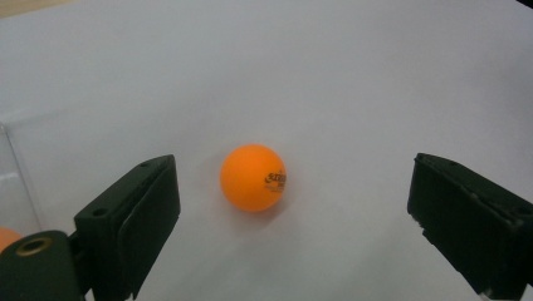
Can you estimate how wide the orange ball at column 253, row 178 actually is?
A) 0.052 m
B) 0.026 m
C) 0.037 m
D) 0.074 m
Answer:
C) 0.037 m
